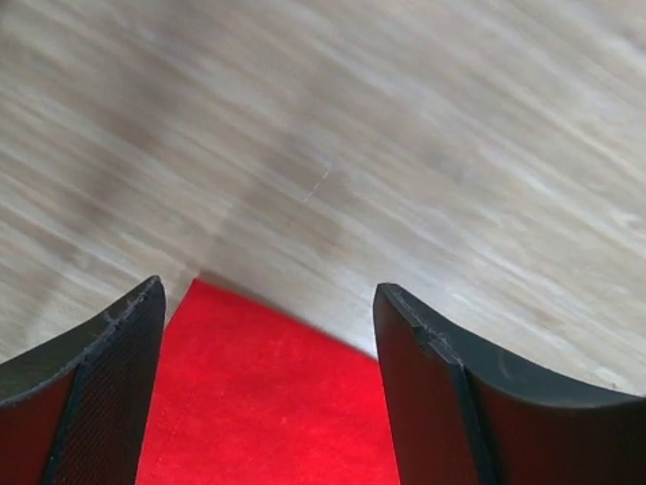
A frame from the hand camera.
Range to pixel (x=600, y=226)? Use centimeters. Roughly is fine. 19
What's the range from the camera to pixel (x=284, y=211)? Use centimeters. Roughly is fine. 18
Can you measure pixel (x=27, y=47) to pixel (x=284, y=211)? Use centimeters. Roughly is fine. 10
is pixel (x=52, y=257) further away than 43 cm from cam nope
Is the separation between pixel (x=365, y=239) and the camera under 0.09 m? nope
